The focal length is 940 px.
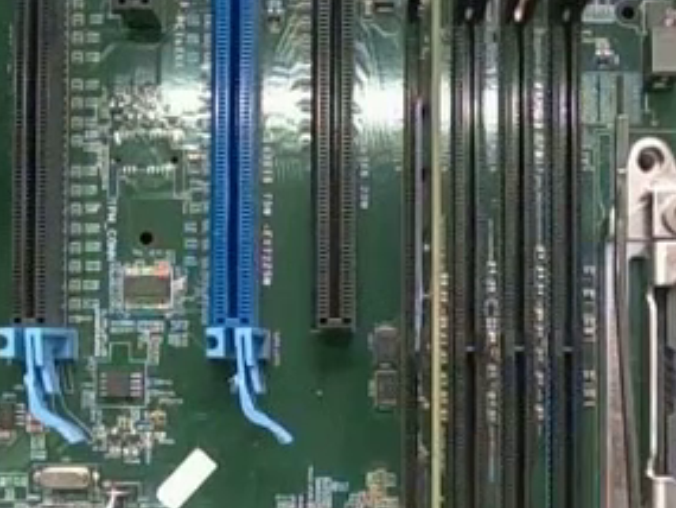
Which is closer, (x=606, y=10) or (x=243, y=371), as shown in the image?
(x=243, y=371)

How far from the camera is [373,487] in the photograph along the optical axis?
19.3cm

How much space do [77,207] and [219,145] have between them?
0.112 feet

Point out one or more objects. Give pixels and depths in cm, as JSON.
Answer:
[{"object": "ram", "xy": [437, 262], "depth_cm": 19.7}]

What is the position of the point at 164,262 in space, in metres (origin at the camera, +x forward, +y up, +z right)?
(0.201, -0.002, -0.036)

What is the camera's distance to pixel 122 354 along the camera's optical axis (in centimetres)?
19.8

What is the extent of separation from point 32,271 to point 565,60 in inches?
4.75

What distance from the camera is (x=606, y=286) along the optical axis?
19.6 centimetres

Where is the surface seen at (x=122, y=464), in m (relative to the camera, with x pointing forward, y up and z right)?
(0.195, -0.044, -0.045)

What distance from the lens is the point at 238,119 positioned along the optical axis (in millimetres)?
198

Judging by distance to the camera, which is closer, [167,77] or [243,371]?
[243,371]

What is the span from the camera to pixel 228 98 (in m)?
0.198

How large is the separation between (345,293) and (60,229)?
61 millimetres

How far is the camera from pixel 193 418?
0.196 m

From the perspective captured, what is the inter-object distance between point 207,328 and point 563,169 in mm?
82

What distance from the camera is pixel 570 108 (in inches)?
7.92

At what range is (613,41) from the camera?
0.671ft
